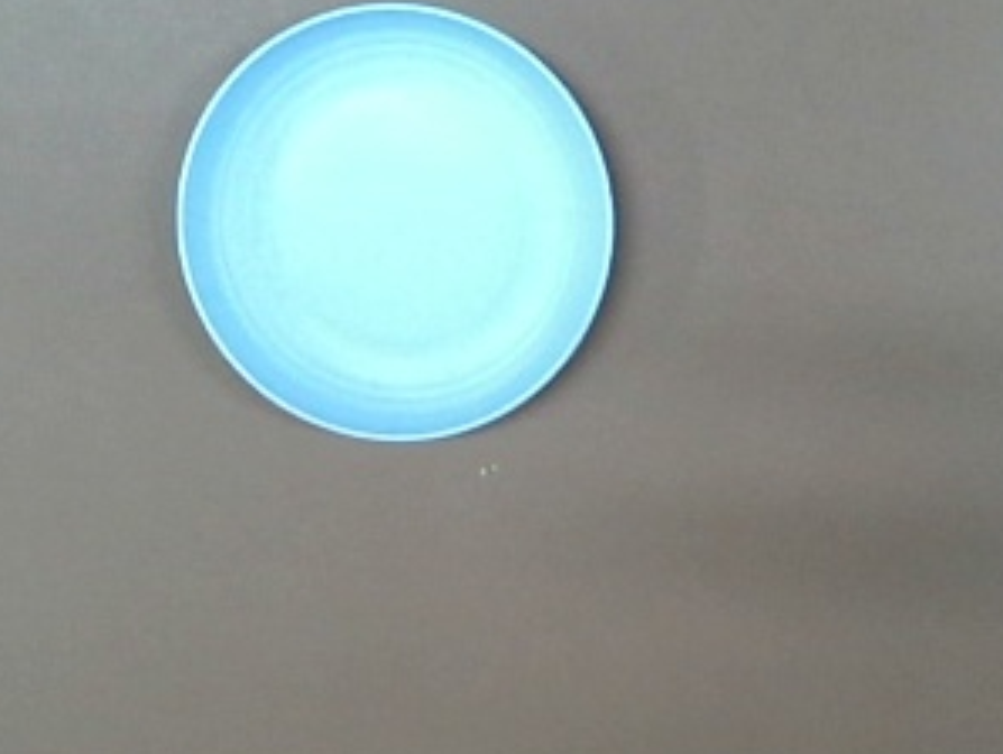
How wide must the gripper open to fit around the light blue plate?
about 19.7 cm

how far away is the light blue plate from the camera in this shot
about 60.9 cm

